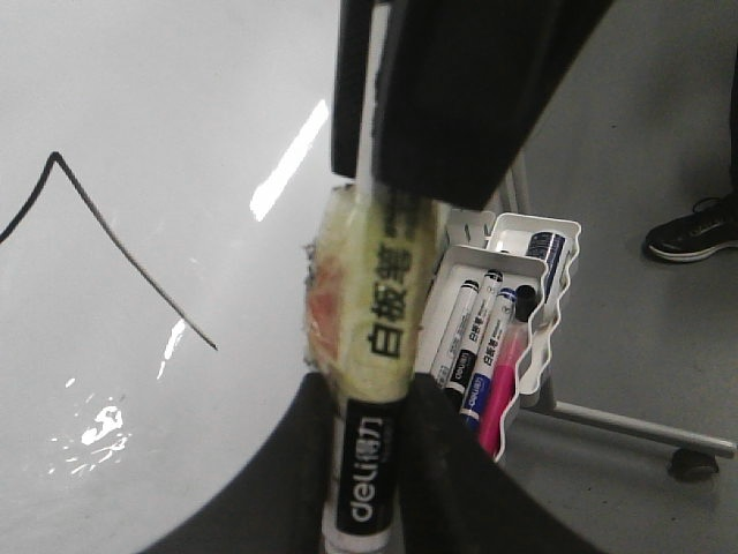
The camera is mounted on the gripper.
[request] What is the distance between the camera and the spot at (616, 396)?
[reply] 119.3 centimeters
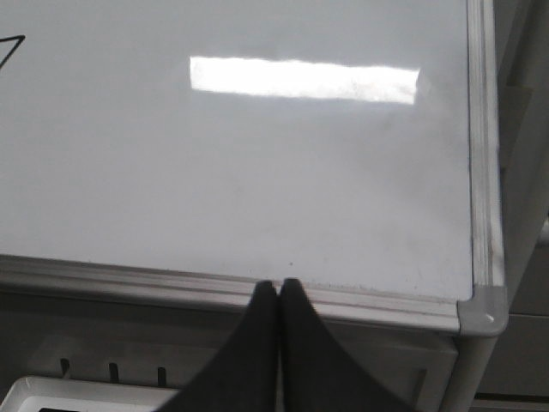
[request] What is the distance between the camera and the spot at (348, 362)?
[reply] 7.5 centimeters
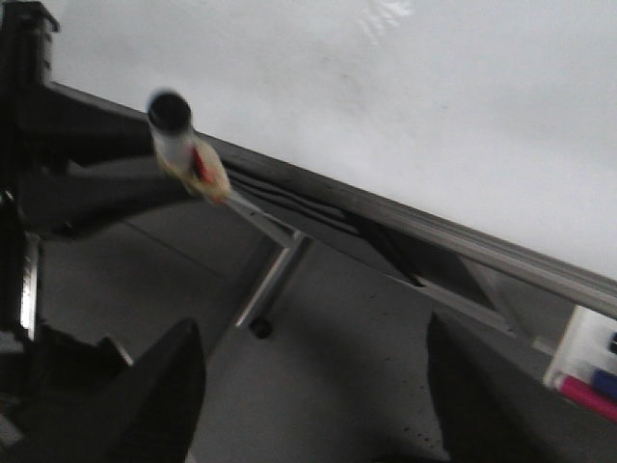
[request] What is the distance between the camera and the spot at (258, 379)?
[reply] 140.7 centimeters
